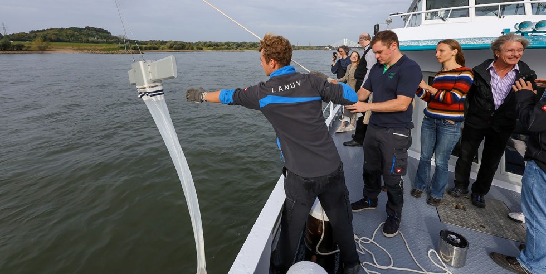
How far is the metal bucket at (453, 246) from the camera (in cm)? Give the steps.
Endpoints: (453, 231), (453, 267)
Real span ~ 31.4 cm
Span in the image = 267 - 231 = 36 px
Focal length ~ 260 px
Depth = focal length * real span / span in the image = 260 * 31.4 / 36 = 226.8 cm
